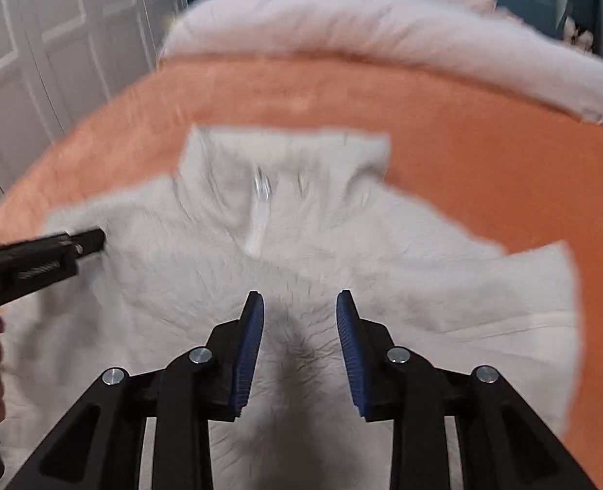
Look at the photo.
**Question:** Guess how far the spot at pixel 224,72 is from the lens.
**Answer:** It's 67.2cm away.

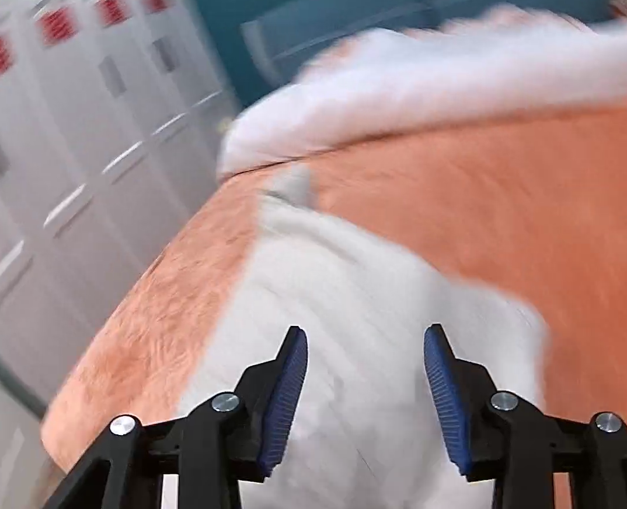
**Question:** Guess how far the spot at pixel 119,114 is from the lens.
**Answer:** It's 160.9cm away.

